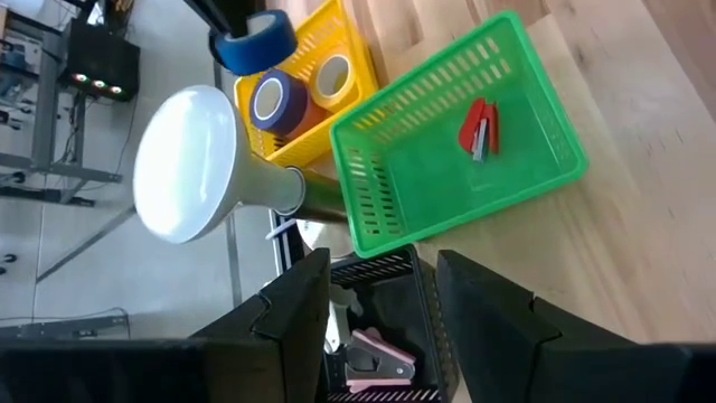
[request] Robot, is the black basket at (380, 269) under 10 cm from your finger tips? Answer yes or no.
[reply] No
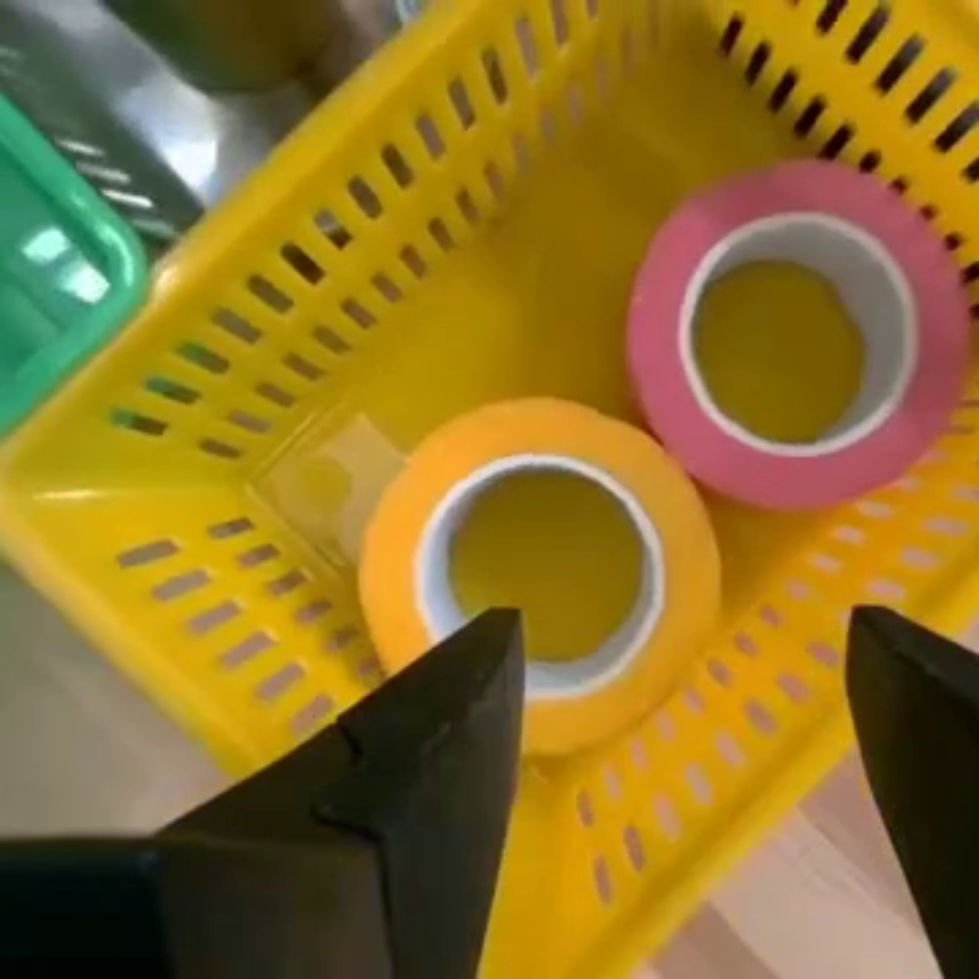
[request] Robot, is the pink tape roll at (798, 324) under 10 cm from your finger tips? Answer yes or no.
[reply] Yes
